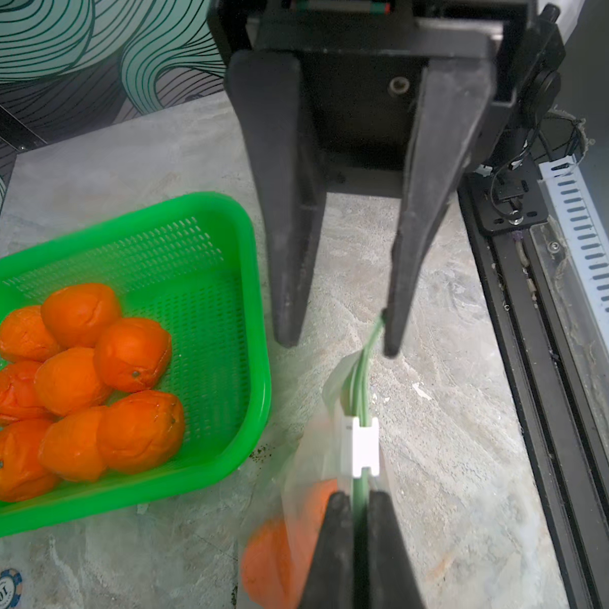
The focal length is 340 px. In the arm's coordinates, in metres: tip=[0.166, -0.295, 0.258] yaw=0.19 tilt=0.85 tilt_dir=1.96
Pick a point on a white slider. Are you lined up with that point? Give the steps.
White slider: pixel (361, 447)
Going straight down, the gripper lands at: (414, 462)
Offset right in the picture ≈ 0.003 m
Offset up in the picture ≈ 0.014 m
Picture right, in the arm's axes = (cos(yaw), sin(yaw)) = (cos(0.19), sin(0.19)) = (0.982, 0.189)
Picture up, in the arm's axes = (-sin(yaw), cos(yaw)) = (-0.189, 0.982)
Move = offset right × picture right + offset up × picture up = 0.003 × (0.982, 0.189) + 0.014 × (-0.189, 0.982) = (0.000, 0.014) m
Goal = tip + move = (0.166, -0.295) + (0.000, 0.014) = (0.166, -0.281) m
Length of the move = √(0.000² + 0.014²) = 0.014 m
Lined up (within 0.02 m)? 0.014 < 0.02, so yes
